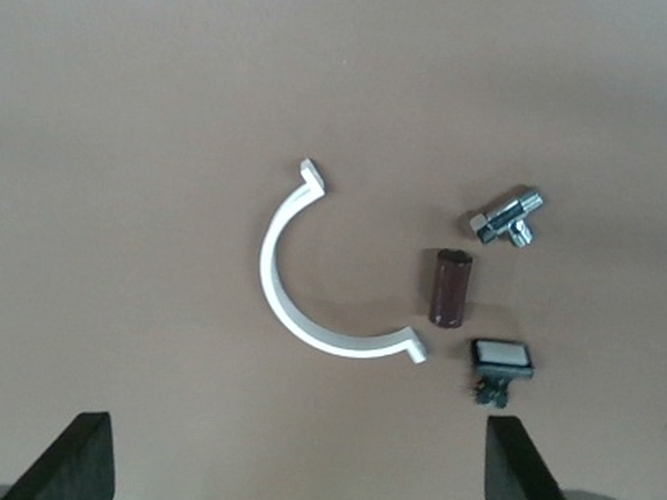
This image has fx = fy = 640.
**Question:** How far does the surface at column 643, row 111 lie from the point of view of this shot?
**Answer:** approx. 48.5 centimetres

**Question:** What depth would a depth sensor at the camera report for the surface at column 429, row 49?
**Answer:** approx. 47.7 centimetres

**Question:** Compare the depth of the surface at column 98, row 254 and the table seen at column 296, row 491; which is closer to the camera?
**Answer:** the surface at column 98, row 254

